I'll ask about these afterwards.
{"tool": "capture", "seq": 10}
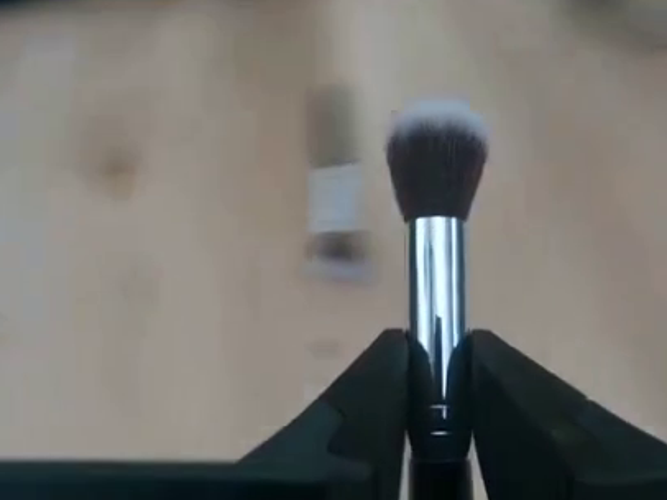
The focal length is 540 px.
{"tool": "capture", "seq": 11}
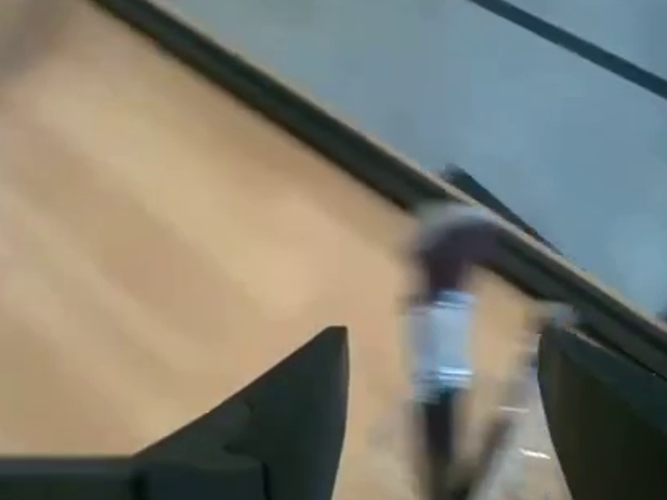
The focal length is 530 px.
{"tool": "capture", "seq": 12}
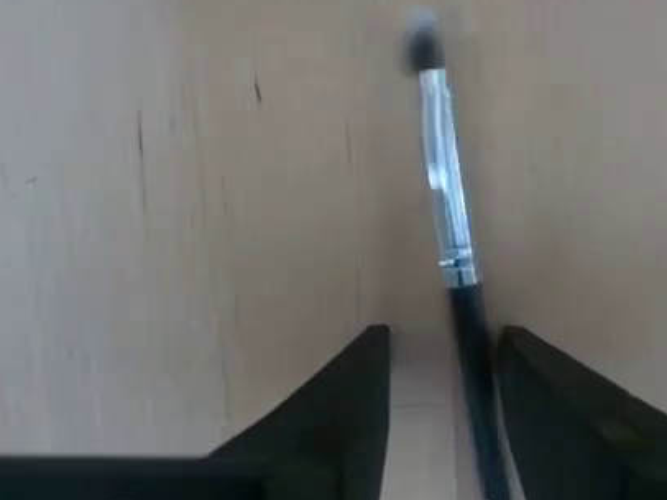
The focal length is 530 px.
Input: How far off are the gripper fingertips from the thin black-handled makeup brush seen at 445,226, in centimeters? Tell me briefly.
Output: Something like 2.9 cm.
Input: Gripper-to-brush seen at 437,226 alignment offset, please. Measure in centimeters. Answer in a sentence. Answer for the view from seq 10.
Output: Translate 0.1 cm to the left and 2.9 cm up.
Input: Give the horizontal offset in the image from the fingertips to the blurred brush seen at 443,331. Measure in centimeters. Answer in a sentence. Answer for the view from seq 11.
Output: My estimate is 0.9 cm to the right.
